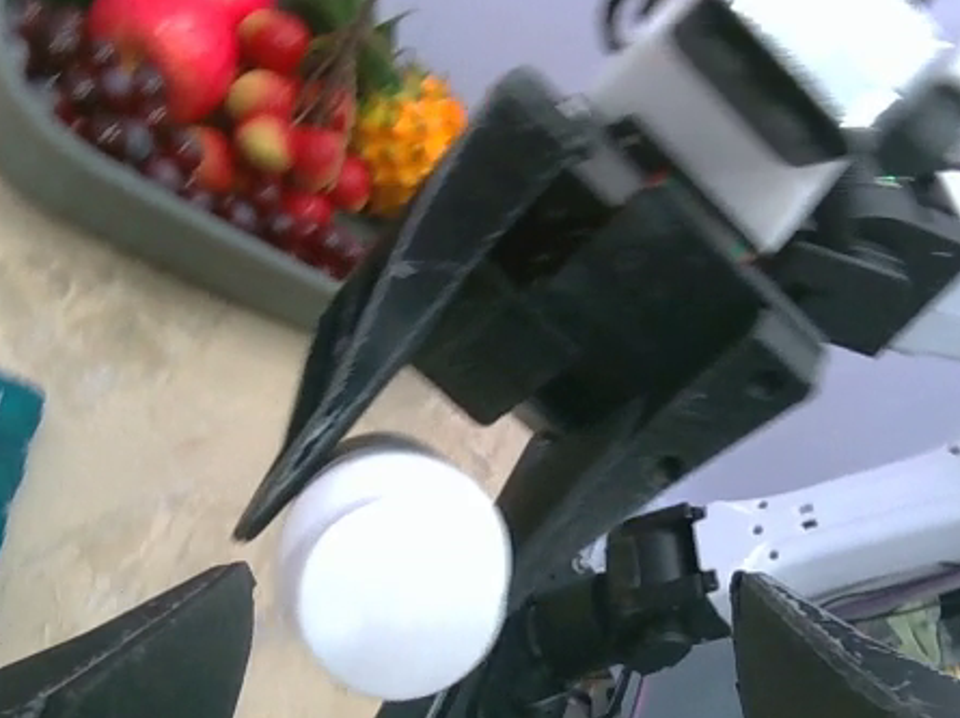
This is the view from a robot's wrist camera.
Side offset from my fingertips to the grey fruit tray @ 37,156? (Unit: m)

0.217 m left

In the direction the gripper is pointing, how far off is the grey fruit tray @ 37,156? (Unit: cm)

roughly 27.3 cm

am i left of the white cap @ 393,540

no

